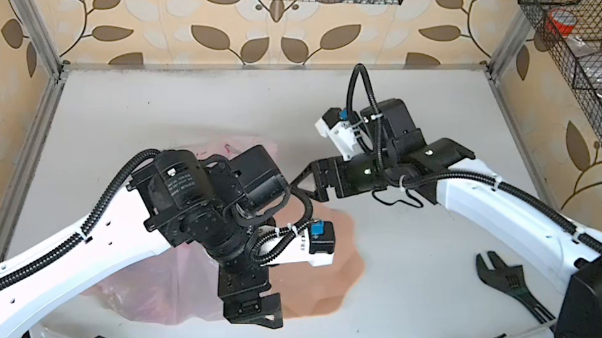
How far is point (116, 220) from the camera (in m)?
0.425
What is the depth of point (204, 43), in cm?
120.6
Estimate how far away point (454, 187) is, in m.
0.566
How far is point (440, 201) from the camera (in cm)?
59.0
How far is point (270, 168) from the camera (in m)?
0.489
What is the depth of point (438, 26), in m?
1.170
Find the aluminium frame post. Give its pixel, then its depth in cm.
(55, 58), 123.9 cm
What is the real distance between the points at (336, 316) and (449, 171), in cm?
35.3
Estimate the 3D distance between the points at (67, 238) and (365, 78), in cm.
44.3
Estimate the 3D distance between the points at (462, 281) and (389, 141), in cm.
41.9
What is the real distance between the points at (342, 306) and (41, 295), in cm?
55.0
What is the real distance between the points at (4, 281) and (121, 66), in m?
0.898
